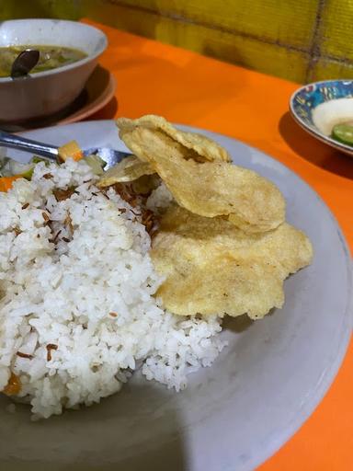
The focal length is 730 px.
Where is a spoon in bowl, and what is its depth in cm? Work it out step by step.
Pixel: (25, 63)
Edge pixels: (12, 77), (37, 50)
Apparent size = √((37 - 12)² + (77 - 50)²) = 37 px
True size ≈ 3.2 cm
Depth = focal length · true size / apparent size = 730 · 3.2 / 37 = 63.1 cm
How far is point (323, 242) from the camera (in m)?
0.483
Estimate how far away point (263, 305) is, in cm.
44.3
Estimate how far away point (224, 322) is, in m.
0.479
